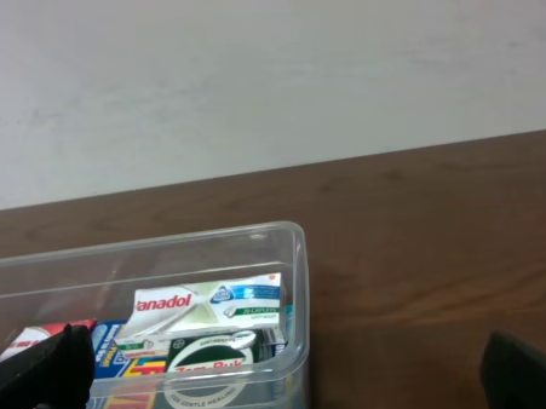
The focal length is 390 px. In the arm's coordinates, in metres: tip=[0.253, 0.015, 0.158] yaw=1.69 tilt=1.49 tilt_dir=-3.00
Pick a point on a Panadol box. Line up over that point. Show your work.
Panadol box: at (207, 300)
Spot straight below the gripper: below the image
Offset right in the image ≈ -0.082 m
Offset up in the image ≈ 0.150 m
Image right, in the arm's axes = (cos(yaw), sin(yaw)) = (cos(1.69), sin(1.69)) = (-0.119, 0.993)
Image up, in the arm's axes = (-sin(yaw), cos(yaw)) = (-0.993, -0.119)
Move = offset right × image right + offset up × image up = -0.082 × (-0.119, 0.993) + 0.150 × (-0.993, -0.119) = (-0.139, -0.099) m
New position = tip + move = (0.253, 0.015) + (-0.139, -0.099) = (0.114, -0.084) m
Length of the move = √((-0.139)² + (-0.099)²) = 0.171 m
Already lined up (within 0.02 m)? 0.171 ≥ 0.02, so no
